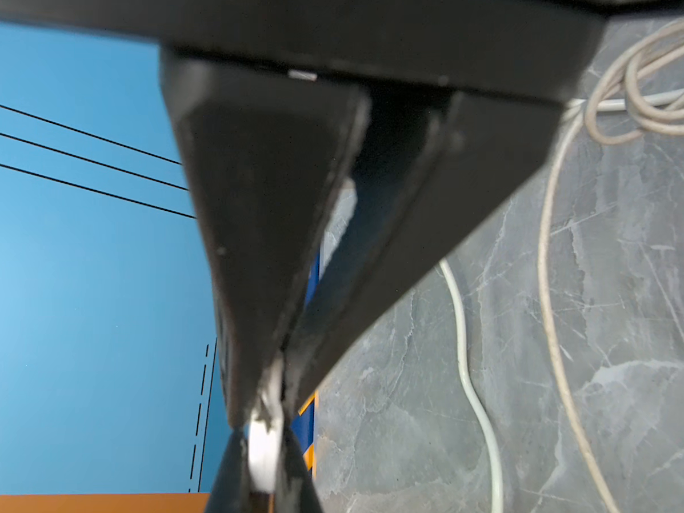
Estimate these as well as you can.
Question: Looking at this photo, what's the depth of the surface at (627, 307) (centimetres)?
Answer: Approximately 29.5 centimeters.

Question: What is the direct line distance between the surface at (627, 307) and the surface at (656, 476) (centimetres)?
Answer: Approximately 9.1 centimeters.

Question: need distance the surface at (506, 505) to the surface at (571, 368)
Give it in centimetres.
Answer: Approximately 10.9 centimeters.

Question: Is the distance from the camera to the surface at (528, 300) smaller than the distance from the camera to the surface at (416, 397)? Yes or no?
Answer: Yes.

Question: How far is the surface at (316, 503) away from the surface at (528, 300) (centimetres)?
Answer: Approximately 31.0 centimeters.

